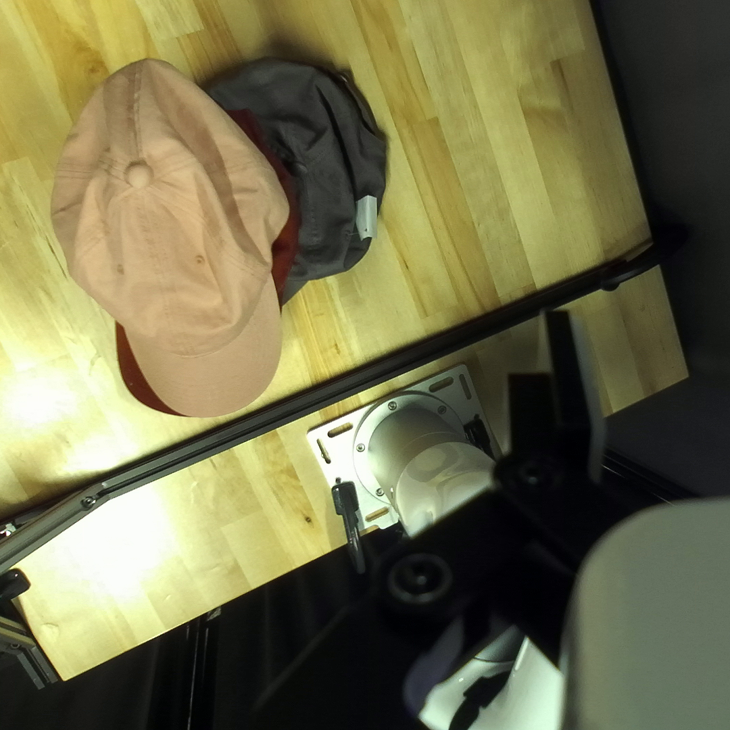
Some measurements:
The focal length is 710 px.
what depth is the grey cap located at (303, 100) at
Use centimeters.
Around 61.3 cm.
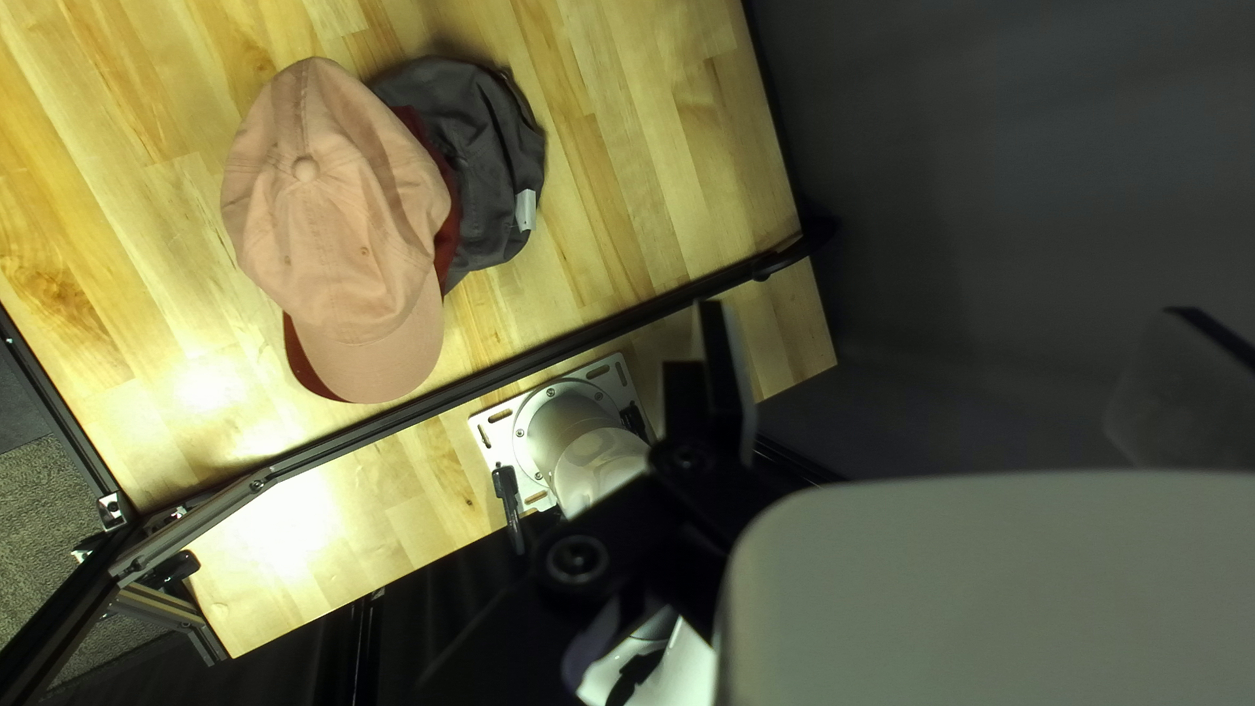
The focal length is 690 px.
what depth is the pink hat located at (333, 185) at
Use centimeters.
Around 52.2 cm.
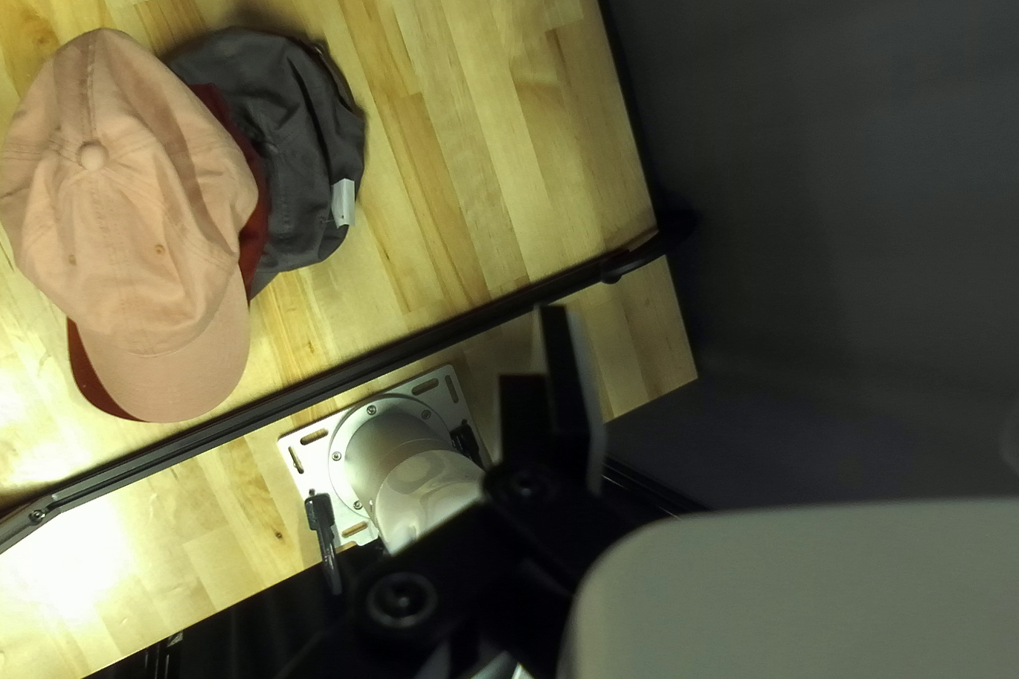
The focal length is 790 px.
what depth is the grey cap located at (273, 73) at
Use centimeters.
Around 61.3 cm.
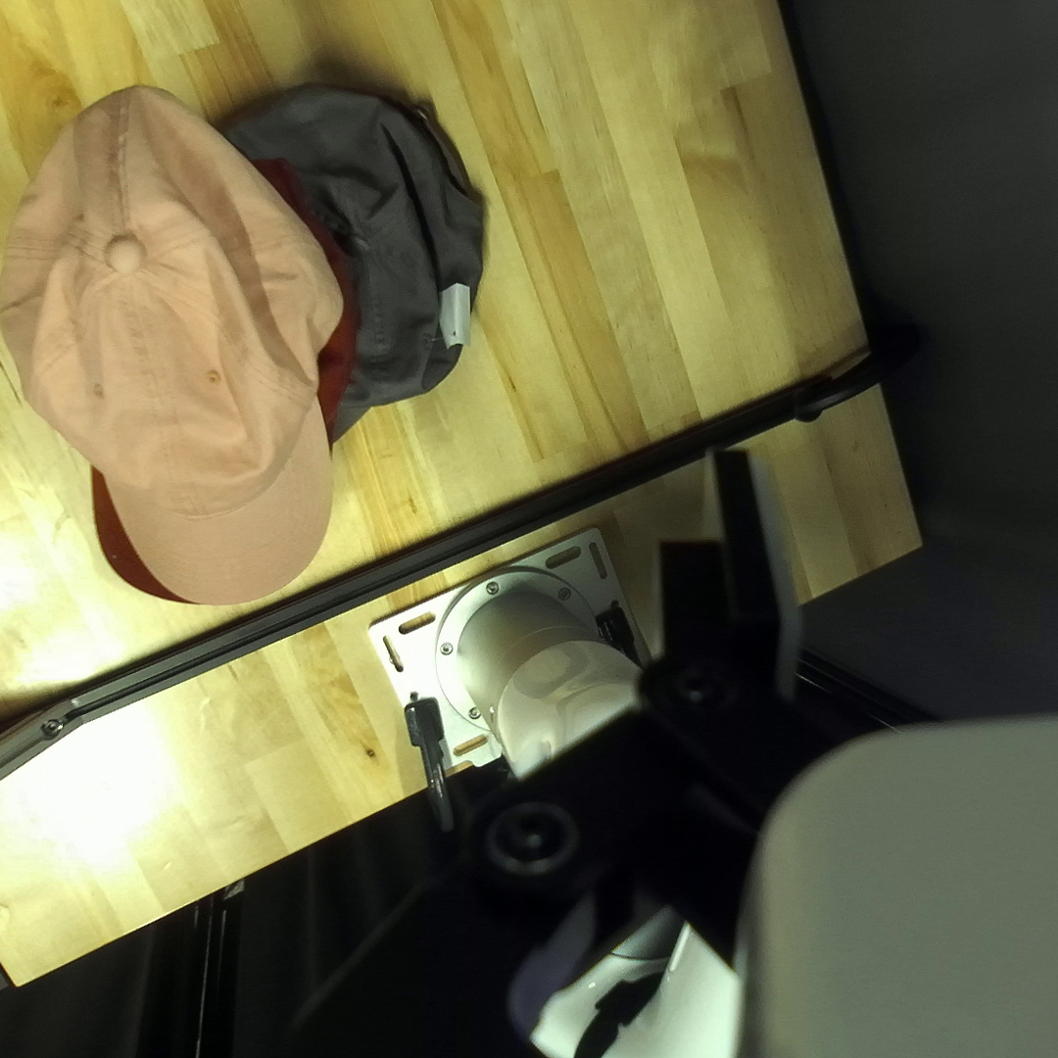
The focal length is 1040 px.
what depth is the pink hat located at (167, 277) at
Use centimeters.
Around 52.0 cm.
